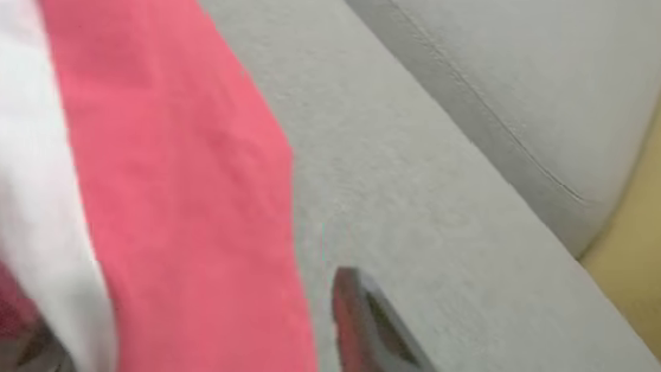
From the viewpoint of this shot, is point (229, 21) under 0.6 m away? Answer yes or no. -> yes
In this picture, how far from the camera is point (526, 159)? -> It's 0.531 m away.
